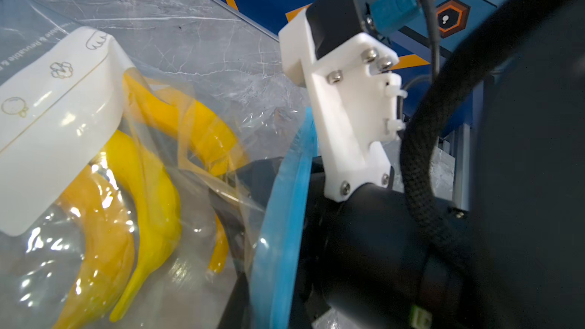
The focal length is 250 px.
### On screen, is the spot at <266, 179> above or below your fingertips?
Above.

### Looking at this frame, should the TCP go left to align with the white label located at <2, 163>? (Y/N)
Y.

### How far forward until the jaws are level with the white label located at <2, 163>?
Approximately 2.7 in.

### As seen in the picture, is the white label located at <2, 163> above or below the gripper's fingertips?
Above.

